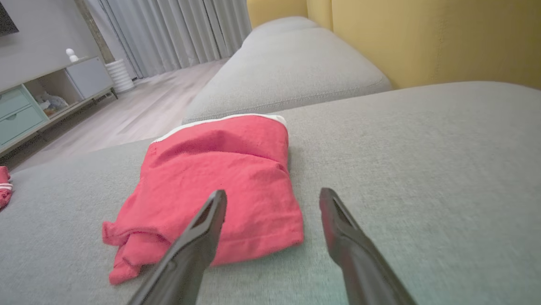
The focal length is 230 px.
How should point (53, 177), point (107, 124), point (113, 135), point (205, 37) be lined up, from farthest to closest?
point (205, 37)
point (107, 124)
point (113, 135)
point (53, 177)

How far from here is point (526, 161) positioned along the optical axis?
0.19 metres

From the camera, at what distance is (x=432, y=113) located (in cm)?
28.8

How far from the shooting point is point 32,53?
223.2cm

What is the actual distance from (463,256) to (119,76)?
11.916ft

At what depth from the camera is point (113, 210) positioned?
24.2 cm

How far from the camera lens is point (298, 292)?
5.45 inches

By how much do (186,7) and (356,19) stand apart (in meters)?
3.15

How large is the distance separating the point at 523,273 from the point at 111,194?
14.62 inches

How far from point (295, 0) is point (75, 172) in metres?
2.66

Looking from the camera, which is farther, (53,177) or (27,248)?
(53,177)

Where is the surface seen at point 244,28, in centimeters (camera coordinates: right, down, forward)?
(-36.7, -173.2, 342.0)

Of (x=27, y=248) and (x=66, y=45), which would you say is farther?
(x=66, y=45)

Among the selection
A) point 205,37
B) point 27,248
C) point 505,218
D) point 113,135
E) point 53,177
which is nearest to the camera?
point 505,218

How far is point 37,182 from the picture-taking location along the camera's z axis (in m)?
0.37

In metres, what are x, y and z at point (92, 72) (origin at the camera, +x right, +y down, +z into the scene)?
(-1.883, -0.848, 2.488)

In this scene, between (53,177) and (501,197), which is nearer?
(501,197)

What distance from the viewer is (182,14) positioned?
11.007 feet

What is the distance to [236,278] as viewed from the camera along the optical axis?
0.15m

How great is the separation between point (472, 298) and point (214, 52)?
390.9 cm

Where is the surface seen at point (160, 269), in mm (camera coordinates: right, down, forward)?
(-33, 34, 64)

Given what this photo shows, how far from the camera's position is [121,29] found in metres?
3.44

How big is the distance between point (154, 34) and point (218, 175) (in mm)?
4052
